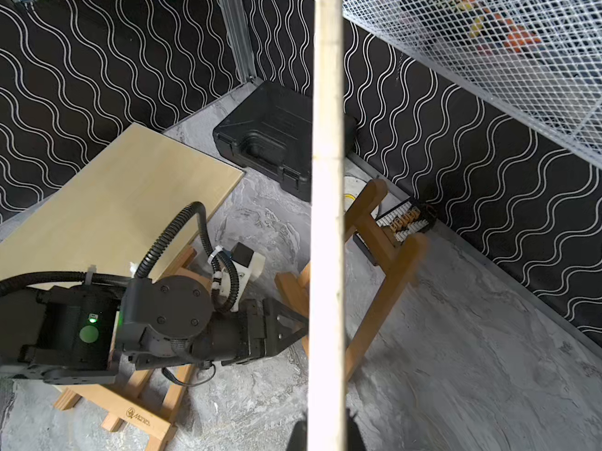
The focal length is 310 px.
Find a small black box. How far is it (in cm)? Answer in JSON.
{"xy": [264, 134], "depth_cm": 58.9}
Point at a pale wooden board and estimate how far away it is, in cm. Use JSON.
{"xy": [102, 220], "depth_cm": 57.2}
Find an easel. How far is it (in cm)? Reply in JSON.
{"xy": [399, 260], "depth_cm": 29.2}
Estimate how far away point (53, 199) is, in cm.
58.7
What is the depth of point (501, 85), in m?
0.279
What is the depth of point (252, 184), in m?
0.617
